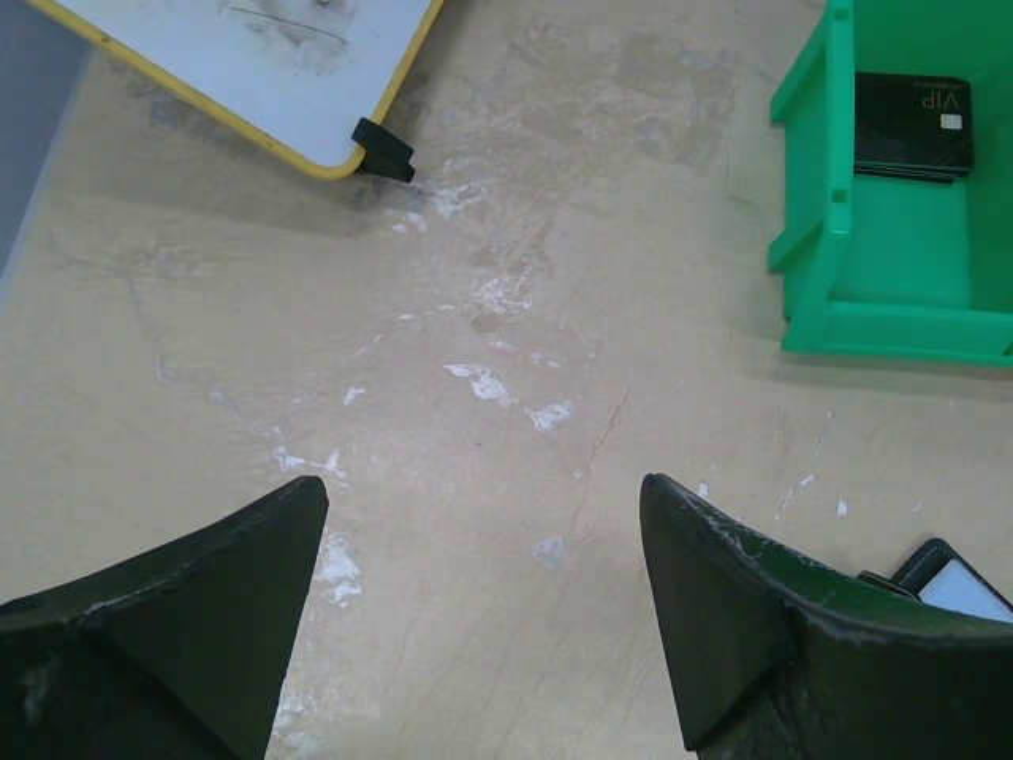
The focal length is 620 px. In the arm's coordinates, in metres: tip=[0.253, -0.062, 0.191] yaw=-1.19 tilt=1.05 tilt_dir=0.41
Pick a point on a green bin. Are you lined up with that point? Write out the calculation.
Green bin: at (895, 268)
Spot straight below the gripper: (513, 507)
Gap right in the picture ≈ 0.210 m
Gap up in the picture ≈ 0.126 m
Picture right, in the arm's axes = (cos(yaw), sin(yaw)) = (cos(-1.19), sin(-1.19)) = (0.372, -0.928)
Picture up, in the arm's axes = (-sin(yaw), cos(yaw)) = (0.928, 0.372)
Move = gap right × picture right + gap up × picture up = 0.210 × (0.372, -0.928) + 0.126 × (0.928, 0.372) = (0.195, -0.148) m
Goal = tip + move = (0.253, -0.062) + (0.195, -0.148) = (0.448, -0.210) m
Length of the move = √(0.195² + (-0.148)²) = 0.245 m
Lined up (within 0.02 m)? 0.245 ≥ 0.02, so no
